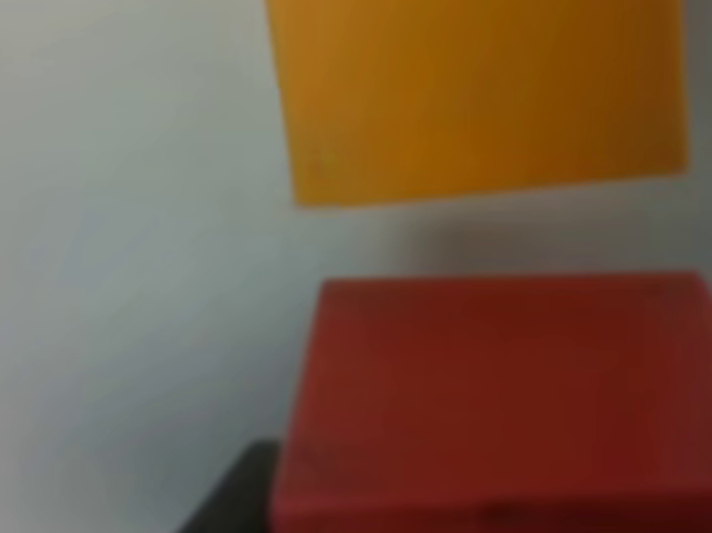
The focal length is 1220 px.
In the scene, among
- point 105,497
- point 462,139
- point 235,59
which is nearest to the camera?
point 105,497

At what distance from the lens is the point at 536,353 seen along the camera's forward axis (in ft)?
0.424

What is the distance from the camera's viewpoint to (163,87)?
172 millimetres

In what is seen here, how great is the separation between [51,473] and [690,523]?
0.365 ft

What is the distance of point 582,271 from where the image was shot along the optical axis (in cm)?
17.9

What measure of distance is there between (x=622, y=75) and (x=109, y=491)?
64mm

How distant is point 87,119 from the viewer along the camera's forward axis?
17.4 centimetres

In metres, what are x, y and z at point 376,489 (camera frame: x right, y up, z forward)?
(0.002, -0.020, 0.110)

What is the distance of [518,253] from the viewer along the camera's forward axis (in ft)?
0.586

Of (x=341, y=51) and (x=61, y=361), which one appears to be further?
(x=61, y=361)

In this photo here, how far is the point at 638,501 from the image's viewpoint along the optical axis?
4.26 inches

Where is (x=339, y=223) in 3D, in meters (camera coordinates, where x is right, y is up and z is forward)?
(-0.002, 0.006, 0.178)

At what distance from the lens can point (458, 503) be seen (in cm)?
10.9

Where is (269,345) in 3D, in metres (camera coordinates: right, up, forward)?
(-0.013, -0.012, 0.183)

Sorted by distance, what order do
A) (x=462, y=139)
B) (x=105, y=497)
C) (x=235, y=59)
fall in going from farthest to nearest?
(x=235, y=59), (x=462, y=139), (x=105, y=497)

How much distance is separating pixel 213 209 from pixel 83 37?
29 mm

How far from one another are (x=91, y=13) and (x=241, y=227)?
0.118 ft

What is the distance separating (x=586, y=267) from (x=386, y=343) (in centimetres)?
5.6

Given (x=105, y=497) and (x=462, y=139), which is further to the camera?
(x=462, y=139)

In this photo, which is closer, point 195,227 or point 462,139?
point 462,139

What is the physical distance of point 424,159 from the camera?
12.9 cm

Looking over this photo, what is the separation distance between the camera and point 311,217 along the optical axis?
6.97 inches
